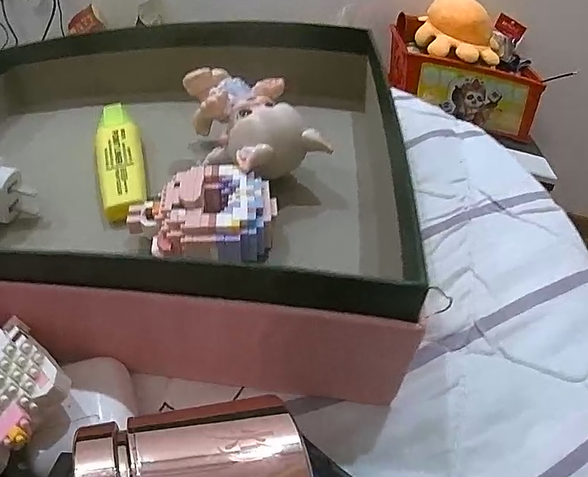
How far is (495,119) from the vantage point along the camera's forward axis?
95.0cm

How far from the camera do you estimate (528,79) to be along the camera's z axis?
34.32 inches

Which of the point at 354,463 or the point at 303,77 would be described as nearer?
the point at 354,463

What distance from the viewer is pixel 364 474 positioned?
0.443 ft

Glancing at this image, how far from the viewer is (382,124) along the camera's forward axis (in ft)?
0.723

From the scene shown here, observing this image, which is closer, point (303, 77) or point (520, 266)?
point (520, 266)

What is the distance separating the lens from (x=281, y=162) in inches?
8.53

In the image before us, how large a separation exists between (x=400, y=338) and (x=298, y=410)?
4.7 centimetres

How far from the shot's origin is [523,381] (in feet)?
0.538

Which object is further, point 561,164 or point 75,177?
point 561,164

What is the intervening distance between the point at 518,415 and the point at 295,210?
136 mm

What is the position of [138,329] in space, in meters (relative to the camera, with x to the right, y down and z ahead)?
(-0.049, 0.028, 0.141)

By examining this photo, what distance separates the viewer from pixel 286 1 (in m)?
1.032

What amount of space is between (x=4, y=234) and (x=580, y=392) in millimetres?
285

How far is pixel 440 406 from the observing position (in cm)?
15.5

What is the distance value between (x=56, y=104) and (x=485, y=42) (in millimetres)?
894

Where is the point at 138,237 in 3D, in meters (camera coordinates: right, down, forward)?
(-0.071, -0.002, 0.208)

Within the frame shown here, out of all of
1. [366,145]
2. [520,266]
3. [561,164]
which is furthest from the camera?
[561,164]

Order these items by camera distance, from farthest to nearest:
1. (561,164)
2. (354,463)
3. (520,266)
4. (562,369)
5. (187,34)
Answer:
(561,164) → (187,34) → (520,266) → (562,369) → (354,463)

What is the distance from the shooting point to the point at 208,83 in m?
0.233

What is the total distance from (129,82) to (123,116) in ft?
0.227

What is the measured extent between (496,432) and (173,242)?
144mm

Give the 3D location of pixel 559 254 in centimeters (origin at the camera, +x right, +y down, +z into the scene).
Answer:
(14.4, 0.0, 22.2)
